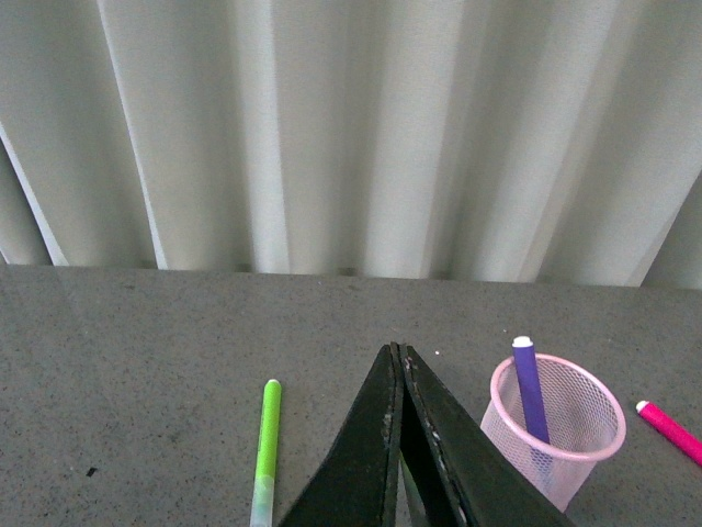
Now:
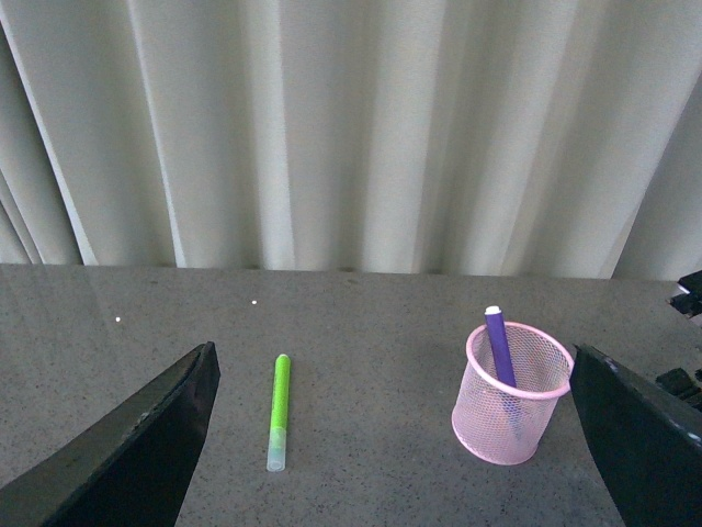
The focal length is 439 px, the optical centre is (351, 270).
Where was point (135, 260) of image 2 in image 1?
[111, 260]
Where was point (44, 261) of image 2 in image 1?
[8, 261]
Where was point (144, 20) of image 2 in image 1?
out of view
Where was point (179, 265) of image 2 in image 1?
[160, 266]
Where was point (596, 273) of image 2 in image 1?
[624, 281]
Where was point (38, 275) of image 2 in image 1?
[1, 277]
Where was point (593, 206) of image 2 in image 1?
[627, 207]
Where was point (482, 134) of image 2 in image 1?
[504, 123]
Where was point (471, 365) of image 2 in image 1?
[494, 408]
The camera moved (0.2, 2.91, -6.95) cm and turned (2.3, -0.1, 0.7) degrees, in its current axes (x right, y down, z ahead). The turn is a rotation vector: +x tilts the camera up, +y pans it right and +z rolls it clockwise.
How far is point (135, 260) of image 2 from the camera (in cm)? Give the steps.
Match in image 1: (111, 260)
Lens distortion: small
Corrected for the turn = (111, 260) rotated by (-2.3, 0.1, -0.7) degrees = (112, 281)
Parallax in x = 112 - 135 = -23 px
Pixels from centre = 112 - 351 = -239 px
Depth = (focal length * move right - pixels from centre * move ahead) / parallax = (439 * 0.2 - (-239) * (-6.95)) / (-23) = (87.8 - 1661.05) / (-23) = -1573.25 / (-23) = 68.4 cm
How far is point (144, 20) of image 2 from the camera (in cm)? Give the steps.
Match in image 1: out of view, so can't triangulate
Estimated depth: about 45.6 cm
